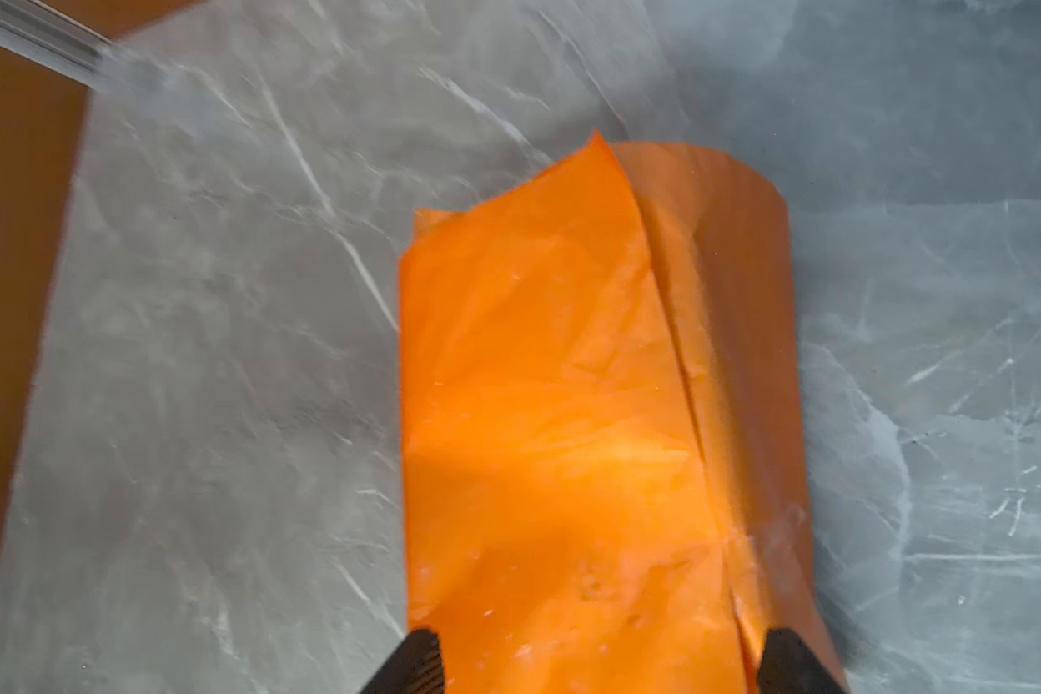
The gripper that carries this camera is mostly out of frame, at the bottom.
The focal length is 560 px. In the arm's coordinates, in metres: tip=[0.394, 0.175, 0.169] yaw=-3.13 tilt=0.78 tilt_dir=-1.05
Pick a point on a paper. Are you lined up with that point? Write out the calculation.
Paper: at (607, 495)
Where the gripper would land if it went straight down: (713, 582)
Gap right in the image ≈ -0.033 m
Gap up in the image ≈ 0.021 m
Image right, in the arm's axes = (cos(yaw), sin(yaw)) = (cos(-3.13), sin(-3.13)) = (-1.000, -0.012)
Image up, in the arm's axes = (-sin(yaw), cos(yaw)) = (0.012, -1.000)
Move = gap right × image right + gap up × image up = -0.033 × (-1.000, -0.012) + 0.021 × (0.012, -1.000) = (0.033, -0.021) m
New position = tip + move = (0.394, 0.175) + (0.033, -0.021) = (0.427, 0.154) m
Length of the move = √(0.033² + (-0.021)²) = 0.039 m
Lined up (within 0.02 m)? 0.039 ≥ 0.02, so no
